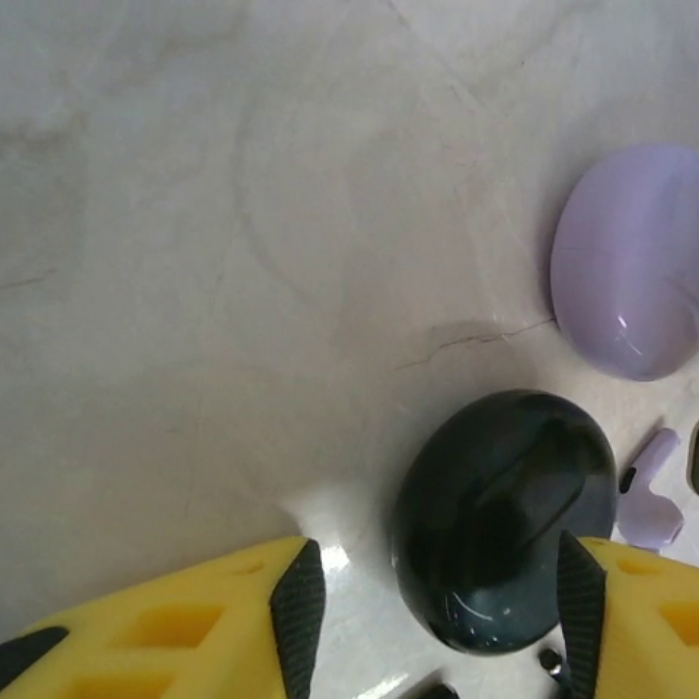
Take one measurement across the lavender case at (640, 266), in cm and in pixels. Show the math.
True size ≈ 4.7 cm
Opposite edges: (640, 146), (640, 380)
Size in the image = 380 − 146 = 234 px
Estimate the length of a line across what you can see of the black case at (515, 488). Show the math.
True size ≈ 4.7 cm
Opposite edges: (432, 632), (567, 400)
Size in the image = √((567 − 432)² + (632 − 400)²) = 268 px
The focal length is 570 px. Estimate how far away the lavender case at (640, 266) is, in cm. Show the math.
Distance = focal length × true size / size in the image = 570 × 4.7 / 234 = 11.4 cm
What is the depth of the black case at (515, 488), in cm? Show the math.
Distance = focal length × true size / size in the image = 570 × 4.7 / 268 = 10.0 cm
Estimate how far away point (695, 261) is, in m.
0.116
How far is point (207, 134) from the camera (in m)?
0.073
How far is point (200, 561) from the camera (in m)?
0.082
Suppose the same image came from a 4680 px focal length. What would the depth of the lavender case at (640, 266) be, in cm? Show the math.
Distance = focal length × true size / size in the image = 4680 × 4.7 / 234 = 94.0 cm
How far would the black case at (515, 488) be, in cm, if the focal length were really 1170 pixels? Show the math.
Distance = focal length × true size / size in the image = 1170 × 4.7 / 268 = 20.5 cm
